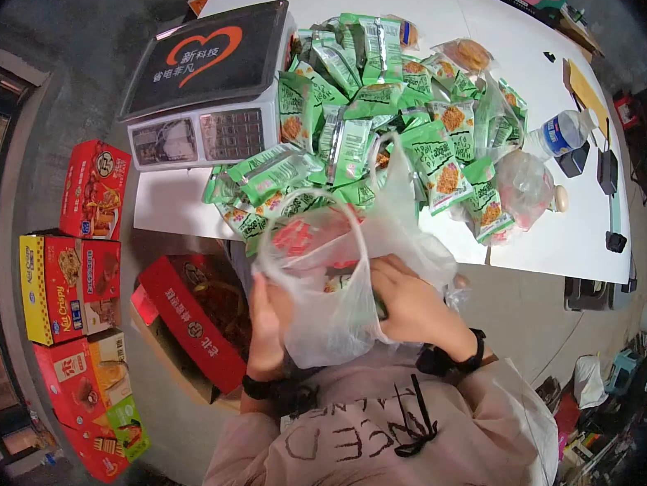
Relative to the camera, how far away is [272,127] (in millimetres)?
363

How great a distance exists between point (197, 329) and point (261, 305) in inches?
17.11

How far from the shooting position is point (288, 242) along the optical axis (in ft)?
0.988

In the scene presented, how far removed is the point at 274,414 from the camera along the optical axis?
34.0 cm

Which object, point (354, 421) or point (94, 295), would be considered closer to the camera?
point (354, 421)

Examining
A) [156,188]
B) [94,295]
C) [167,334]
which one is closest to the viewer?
[156,188]

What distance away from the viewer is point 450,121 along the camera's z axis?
1.107 ft

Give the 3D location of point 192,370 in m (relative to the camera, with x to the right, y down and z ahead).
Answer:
(-0.385, 0.382, 0.611)

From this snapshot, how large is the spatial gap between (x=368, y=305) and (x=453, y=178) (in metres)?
0.225

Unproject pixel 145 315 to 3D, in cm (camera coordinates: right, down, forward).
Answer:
(-56.0, 23.6, 63.5)

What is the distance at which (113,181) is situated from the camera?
0.835m

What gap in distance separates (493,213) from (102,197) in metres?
1.322

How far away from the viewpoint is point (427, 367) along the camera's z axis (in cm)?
30.3

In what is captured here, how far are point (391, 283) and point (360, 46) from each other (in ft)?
1.272

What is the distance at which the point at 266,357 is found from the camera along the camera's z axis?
32.8 cm

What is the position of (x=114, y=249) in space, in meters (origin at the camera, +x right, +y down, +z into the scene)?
(-0.958, 0.036, 0.874)

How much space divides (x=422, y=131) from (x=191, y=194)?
42.3cm

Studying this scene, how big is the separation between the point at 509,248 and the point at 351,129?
0.348m

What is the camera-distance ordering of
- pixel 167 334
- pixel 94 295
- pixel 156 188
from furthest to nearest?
pixel 94 295, pixel 167 334, pixel 156 188

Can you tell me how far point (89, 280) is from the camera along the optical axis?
70.7 cm

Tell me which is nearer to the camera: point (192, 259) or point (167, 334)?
point (167, 334)

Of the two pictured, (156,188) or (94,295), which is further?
(94,295)

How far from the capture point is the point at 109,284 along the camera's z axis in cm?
82.7
